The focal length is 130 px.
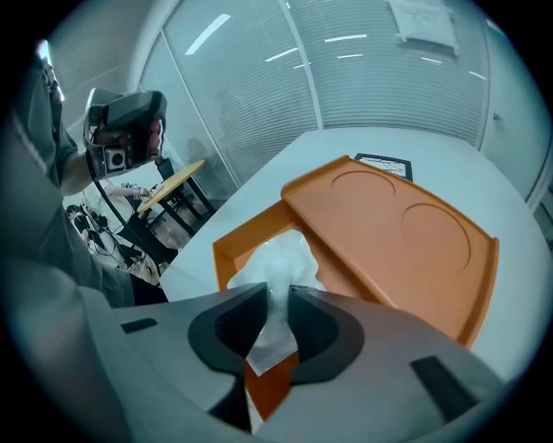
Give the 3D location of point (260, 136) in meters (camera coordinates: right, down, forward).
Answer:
(-0.125, -0.676, 0.951)

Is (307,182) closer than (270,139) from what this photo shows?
Yes

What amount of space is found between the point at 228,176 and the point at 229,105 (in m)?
0.853

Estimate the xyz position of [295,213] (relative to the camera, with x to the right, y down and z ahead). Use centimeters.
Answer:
(2.6, -0.8, 16.8)

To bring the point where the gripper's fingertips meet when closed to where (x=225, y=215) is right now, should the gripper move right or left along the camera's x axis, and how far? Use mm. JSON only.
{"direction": "left", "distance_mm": 125}

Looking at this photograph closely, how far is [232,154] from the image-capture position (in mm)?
1235

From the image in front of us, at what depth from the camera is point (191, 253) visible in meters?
0.269

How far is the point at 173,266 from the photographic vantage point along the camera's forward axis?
25.8 centimetres

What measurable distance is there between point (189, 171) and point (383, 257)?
1526 mm

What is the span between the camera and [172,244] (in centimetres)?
176.2

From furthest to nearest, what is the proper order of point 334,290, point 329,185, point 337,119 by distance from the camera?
point 337,119 → point 329,185 → point 334,290

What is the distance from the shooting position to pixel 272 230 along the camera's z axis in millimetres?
224

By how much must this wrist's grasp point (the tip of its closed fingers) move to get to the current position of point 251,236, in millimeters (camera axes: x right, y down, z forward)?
(-34, -25, 103)

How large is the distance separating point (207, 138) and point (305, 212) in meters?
1.581

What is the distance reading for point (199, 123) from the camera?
1080mm

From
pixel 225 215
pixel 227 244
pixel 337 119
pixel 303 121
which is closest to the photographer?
pixel 227 244

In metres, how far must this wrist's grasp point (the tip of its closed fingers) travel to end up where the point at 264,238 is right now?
0.121

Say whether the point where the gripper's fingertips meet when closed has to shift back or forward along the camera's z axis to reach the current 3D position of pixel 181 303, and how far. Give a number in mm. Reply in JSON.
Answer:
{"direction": "back", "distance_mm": 52}

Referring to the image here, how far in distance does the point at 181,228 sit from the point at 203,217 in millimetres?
499

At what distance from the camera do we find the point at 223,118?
94.1cm

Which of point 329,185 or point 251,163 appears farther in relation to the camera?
point 251,163

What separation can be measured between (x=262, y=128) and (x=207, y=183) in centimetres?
146.0

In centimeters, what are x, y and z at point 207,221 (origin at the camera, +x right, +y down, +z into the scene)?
(-19.0, 0.6, 33.9)

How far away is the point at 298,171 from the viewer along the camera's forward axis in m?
0.374

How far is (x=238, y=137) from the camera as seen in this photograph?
1.045m

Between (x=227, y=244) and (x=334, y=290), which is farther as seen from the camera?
(x=227, y=244)

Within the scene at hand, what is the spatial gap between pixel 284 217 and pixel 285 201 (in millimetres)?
41
